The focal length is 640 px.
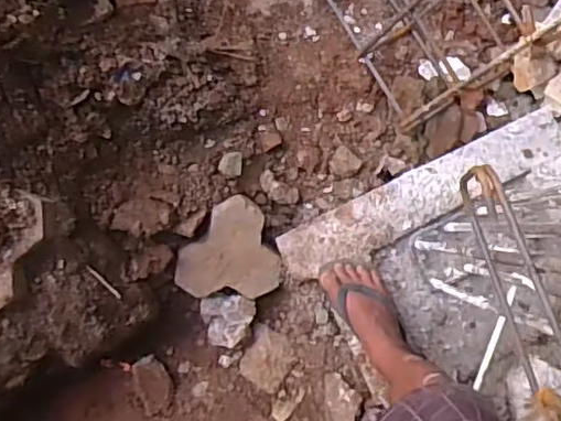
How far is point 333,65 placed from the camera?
1.187 metres

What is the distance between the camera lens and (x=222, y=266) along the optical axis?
3.782ft

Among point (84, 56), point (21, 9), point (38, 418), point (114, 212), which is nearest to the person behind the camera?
point (21, 9)

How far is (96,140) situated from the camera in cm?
102.6

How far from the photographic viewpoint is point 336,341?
1.199 m

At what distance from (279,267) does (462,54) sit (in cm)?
54.0

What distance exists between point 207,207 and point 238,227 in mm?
64

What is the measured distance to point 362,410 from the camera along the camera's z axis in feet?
3.866

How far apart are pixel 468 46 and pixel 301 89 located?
344 millimetres

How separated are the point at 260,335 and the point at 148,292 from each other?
0.787 feet

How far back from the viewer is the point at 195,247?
44.83 inches

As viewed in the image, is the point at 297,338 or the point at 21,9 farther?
the point at 297,338

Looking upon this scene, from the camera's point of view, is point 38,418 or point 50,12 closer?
point 50,12

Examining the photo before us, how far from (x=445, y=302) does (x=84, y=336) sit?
632mm

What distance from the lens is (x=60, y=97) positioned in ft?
3.166

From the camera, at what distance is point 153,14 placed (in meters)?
1.015

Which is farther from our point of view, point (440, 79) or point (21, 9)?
point (440, 79)

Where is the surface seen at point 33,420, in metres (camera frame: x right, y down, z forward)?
(-0.423, 0.358, 1.193)

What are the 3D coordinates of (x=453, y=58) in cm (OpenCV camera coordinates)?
(33.6, -29.4, 119.2)

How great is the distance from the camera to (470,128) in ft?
3.914

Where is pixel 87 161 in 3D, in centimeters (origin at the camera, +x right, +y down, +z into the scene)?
(-30.3, -8.1, 104.0)

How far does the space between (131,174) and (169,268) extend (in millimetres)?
177

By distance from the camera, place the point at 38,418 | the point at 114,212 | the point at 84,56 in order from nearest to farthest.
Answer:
the point at 84,56
the point at 114,212
the point at 38,418
